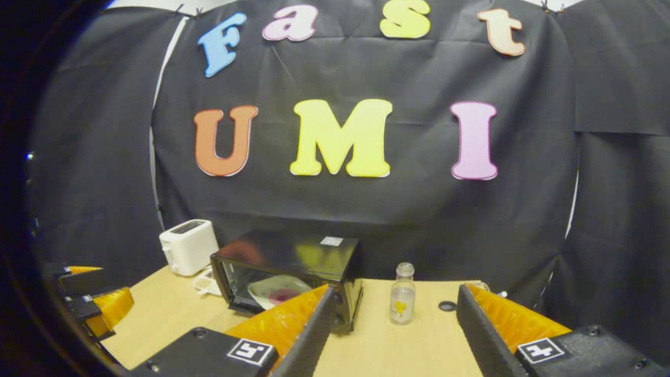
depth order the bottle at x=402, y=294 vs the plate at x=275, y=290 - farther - the plate
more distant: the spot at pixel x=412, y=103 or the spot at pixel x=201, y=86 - the spot at pixel x=201, y=86
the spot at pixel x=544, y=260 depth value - 676 mm
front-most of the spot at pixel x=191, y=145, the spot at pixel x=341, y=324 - the spot at pixel x=341, y=324
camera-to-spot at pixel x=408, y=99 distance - 766 mm
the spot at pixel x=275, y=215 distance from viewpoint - 919 mm
